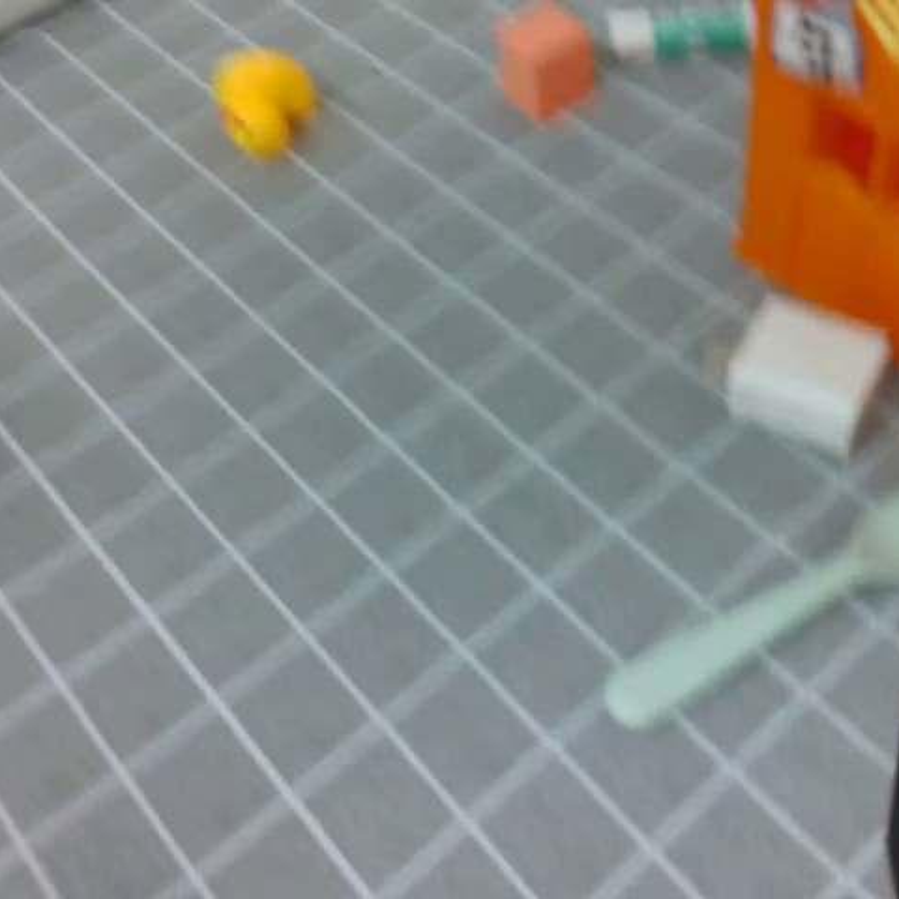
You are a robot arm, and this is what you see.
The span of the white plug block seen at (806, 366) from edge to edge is 0.057m.
